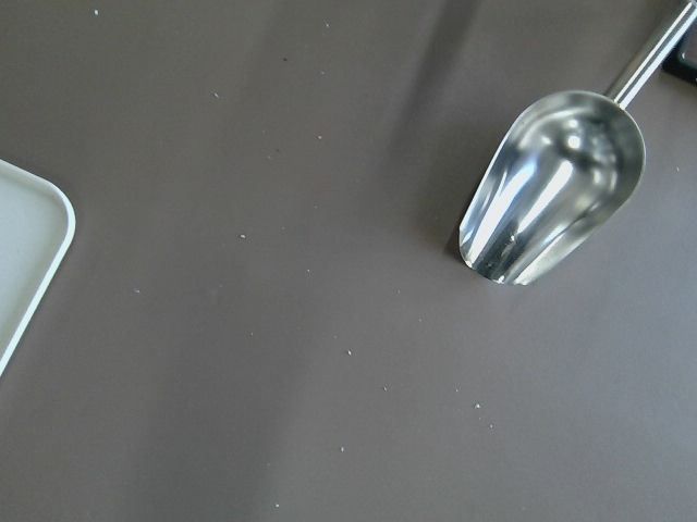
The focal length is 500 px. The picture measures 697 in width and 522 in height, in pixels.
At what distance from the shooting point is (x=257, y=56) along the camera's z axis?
1.282 ft

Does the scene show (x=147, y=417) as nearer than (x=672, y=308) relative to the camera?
Yes

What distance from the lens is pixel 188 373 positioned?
366 mm

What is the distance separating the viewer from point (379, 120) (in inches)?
15.39

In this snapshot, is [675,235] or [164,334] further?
[675,235]

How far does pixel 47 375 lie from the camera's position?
0.36 meters

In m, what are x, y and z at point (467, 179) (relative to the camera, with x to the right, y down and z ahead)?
(0.091, -0.062, 0.390)

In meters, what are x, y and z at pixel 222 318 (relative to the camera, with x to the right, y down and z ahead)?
(-0.094, 0.043, 0.371)

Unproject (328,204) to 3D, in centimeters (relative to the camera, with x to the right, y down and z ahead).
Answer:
(-1.6, -4.1, 38.3)

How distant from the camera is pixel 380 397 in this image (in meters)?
0.37

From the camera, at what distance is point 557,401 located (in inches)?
14.87

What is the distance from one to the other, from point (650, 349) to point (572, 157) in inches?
6.30

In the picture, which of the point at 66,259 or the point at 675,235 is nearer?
the point at 66,259

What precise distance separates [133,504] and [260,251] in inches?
7.88

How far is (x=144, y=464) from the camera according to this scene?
35.8 cm

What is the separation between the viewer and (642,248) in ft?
1.28

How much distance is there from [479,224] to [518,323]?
0.08 meters

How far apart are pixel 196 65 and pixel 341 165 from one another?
136 millimetres

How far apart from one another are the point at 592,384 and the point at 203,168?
1.105 feet

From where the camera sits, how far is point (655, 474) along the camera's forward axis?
14.81 inches

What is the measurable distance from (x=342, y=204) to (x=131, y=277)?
0.541ft
